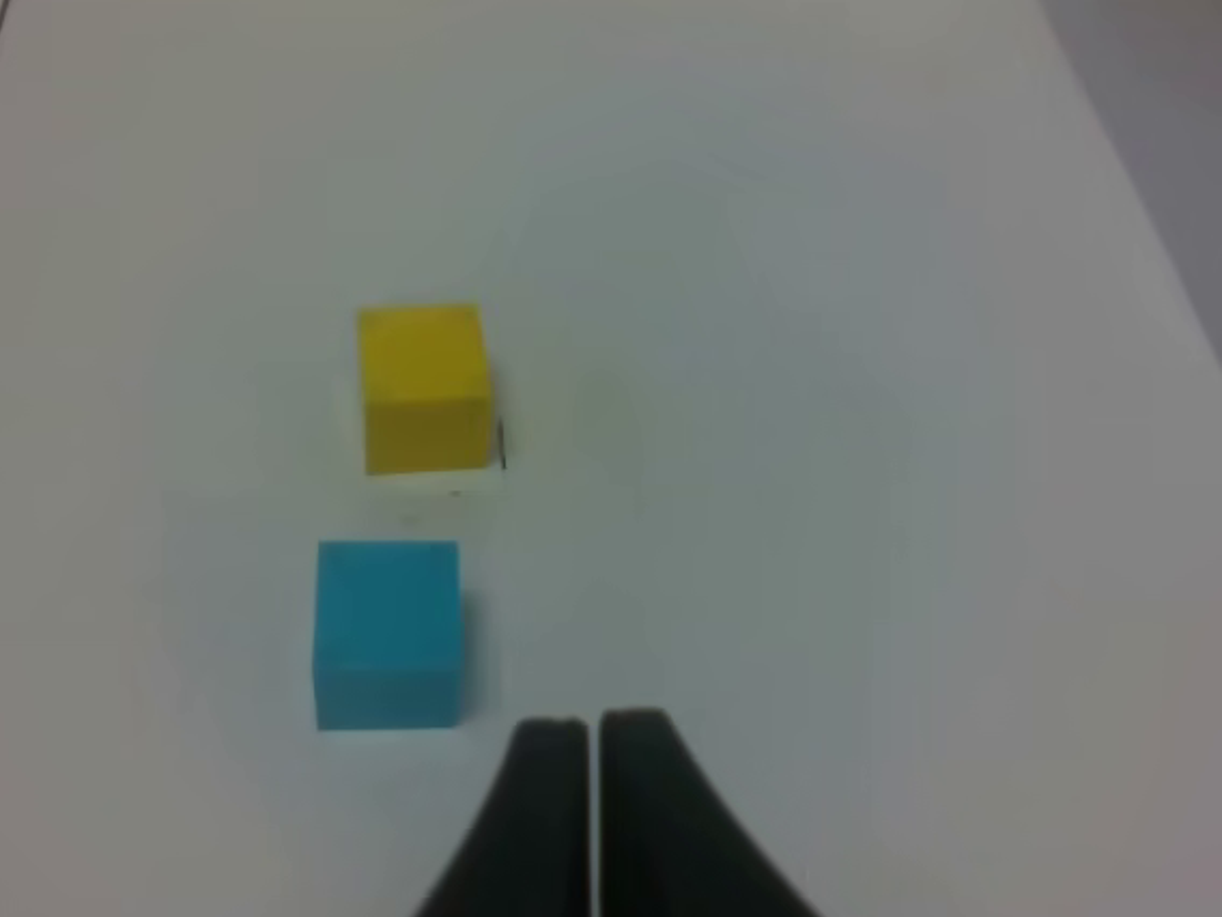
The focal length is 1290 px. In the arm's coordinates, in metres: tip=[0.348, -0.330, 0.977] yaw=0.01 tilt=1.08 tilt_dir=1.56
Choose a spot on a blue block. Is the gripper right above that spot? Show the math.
Blue block: pixel (388, 610)
Going straight down, the gripper lands: below the picture
Offset right in the picture: about -0.035 m
Offset up in the picture: about 0.140 m
Picture right, in the arm's axes = (cos(yaw), sin(yaw)) = (cos(0.01), sin(0.01)) = (1.000, 0.010)
Picture up, in the arm's axes = (-sin(yaw), cos(yaw)) = (-0.010, 1.000)
Move = offset right * picture right + offset up * picture up = -0.035 * (1.000, 0.010) + 0.140 * (-0.010, 1.000) = (-0.036, 0.140) m
New position = tip + move = (0.348, -0.330) + (-0.036, 0.140) = (0.312, -0.190) m
Length of the move = sqrt((-0.036)^2 + 0.140^2) = 0.145 m
Lined up (within 0.02 m)? 0.145 >= 0.02, so no
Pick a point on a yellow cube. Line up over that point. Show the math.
Yellow cube: pixel (427, 369)
Going straight down, the gripper lands: below the picture
Offset right in the picture: about -0.029 m
Offset up in the picture: about 0.226 m
Picture right, in the arm's axes = (cos(yaw), sin(yaw)) = (cos(0.01), sin(0.01)) = (1.000, 0.010)
Picture up, in the arm's axes = (-sin(yaw), cos(yaw)) = (-0.010, 1.000)
Move = offset right * picture right + offset up * picture up = -0.029 * (1.000, 0.010) + 0.226 * (-0.010, 1.000) = (-0.031, 0.226) m
New position = tip + move = (0.348, -0.330) + (-0.031, 0.226) = (0.317, -0.104) m
Length of the move = sqrt((-0.031)^2 + 0.226^2) = 0.228 m
Already lined up (within 0.02 m)? 0.228 >= 0.02, so no
